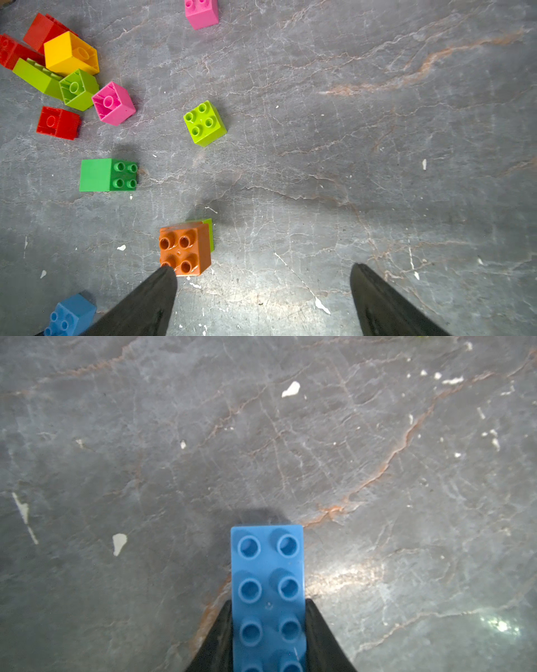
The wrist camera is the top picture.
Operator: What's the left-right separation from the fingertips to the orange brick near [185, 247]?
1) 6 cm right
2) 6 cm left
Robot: 2)
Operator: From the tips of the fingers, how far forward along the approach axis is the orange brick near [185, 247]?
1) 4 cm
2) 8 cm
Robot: 1)
